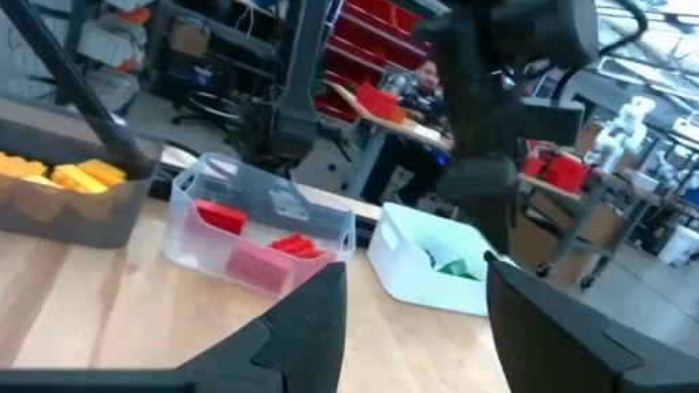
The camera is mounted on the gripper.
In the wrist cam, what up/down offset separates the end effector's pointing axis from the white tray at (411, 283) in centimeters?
down 22.9 cm
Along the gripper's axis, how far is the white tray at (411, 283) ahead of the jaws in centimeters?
around 38.4 cm
